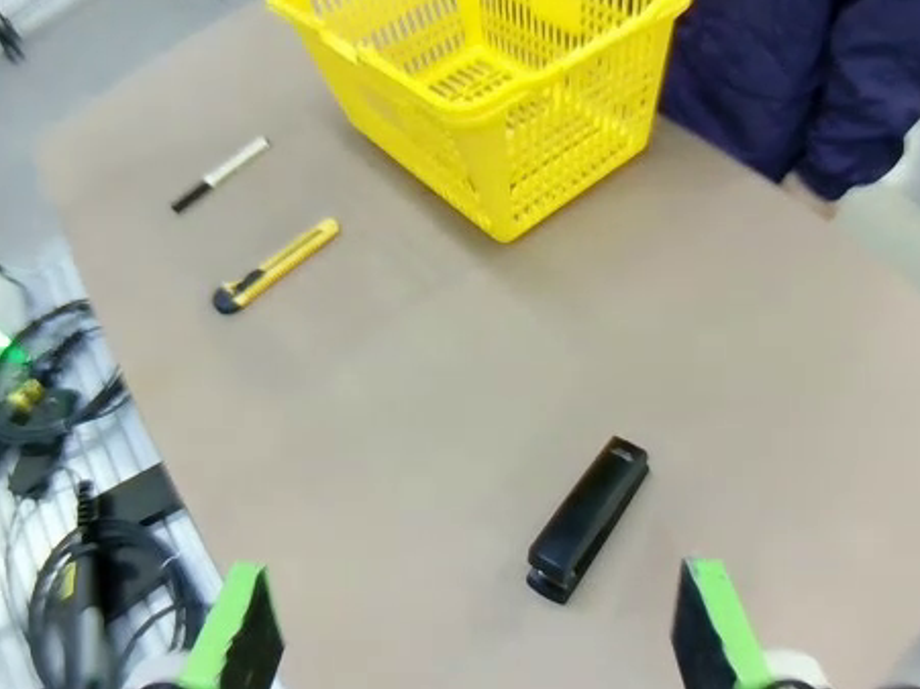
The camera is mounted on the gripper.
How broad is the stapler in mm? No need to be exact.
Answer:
37
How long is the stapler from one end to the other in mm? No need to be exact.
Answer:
120
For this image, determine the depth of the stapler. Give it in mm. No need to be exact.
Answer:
471
